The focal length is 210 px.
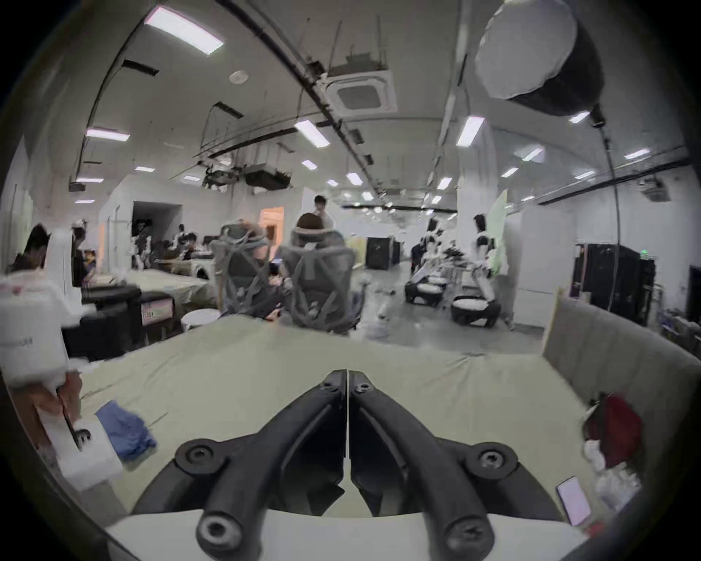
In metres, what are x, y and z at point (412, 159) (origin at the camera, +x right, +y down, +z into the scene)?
(2.241, -4.432, 6.550)

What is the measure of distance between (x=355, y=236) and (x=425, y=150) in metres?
4.04

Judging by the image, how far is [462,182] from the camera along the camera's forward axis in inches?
191.36

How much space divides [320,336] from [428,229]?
313.8 centimetres

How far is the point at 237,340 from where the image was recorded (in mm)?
949

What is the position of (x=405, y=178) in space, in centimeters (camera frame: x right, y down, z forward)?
(215.1, -400.7, 729.3)

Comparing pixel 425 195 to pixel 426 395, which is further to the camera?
pixel 425 195

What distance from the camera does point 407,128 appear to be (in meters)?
5.06

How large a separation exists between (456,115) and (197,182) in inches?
340.52

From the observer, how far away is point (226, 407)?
493mm

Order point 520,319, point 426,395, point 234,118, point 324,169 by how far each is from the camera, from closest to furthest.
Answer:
point 426,395 → point 520,319 → point 234,118 → point 324,169

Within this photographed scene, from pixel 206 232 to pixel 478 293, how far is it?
780.3 cm

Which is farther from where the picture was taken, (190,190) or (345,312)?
(190,190)

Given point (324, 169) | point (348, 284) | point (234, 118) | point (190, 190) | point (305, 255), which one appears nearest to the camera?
point (305, 255)

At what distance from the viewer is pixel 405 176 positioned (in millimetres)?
7262

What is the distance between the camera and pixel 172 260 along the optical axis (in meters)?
2.48

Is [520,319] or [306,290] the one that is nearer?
[306,290]

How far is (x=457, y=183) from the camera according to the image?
5833 millimetres

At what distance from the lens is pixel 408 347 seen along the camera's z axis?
100.2cm

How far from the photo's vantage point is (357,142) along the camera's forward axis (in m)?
6.20

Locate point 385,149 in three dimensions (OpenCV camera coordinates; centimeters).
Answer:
(120.7, -459.9, 631.4)

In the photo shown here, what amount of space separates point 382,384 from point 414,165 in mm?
8130

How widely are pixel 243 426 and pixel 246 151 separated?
320.45 inches
